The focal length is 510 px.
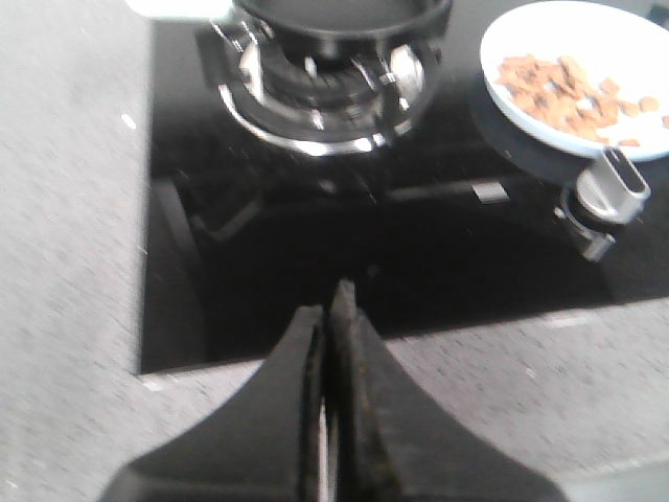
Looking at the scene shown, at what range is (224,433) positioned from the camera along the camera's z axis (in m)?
0.067

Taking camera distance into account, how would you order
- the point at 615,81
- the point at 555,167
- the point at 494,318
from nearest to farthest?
the point at 494,318 < the point at 555,167 < the point at 615,81

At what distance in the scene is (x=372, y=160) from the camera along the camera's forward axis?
387mm

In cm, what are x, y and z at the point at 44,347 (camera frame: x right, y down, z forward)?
(-16.9, 7.0, 30.0)

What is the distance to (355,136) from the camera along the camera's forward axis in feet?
1.264

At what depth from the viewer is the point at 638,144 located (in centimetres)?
38.9

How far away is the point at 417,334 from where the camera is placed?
12.04 inches

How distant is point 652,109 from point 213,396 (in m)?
0.397

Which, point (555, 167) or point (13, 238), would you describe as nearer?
point (13, 238)

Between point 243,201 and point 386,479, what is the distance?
0.315 meters

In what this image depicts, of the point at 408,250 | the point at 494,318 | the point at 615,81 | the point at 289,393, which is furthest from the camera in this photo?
the point at 615,81

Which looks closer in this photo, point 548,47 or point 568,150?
point 568,150

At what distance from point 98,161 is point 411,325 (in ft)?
0.855

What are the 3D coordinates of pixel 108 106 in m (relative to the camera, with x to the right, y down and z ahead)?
(-0.186, -0.100, 0.424)

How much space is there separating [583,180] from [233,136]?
257mm

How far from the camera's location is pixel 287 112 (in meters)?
0.395

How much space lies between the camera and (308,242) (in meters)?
0.343

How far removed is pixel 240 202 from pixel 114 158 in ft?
0.359

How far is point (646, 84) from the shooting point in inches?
17.20

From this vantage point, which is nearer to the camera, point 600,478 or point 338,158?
point 600,478

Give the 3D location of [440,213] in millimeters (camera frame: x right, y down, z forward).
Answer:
(74, -10, 358)

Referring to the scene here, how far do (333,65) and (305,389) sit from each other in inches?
13.26

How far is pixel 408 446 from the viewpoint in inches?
2.59
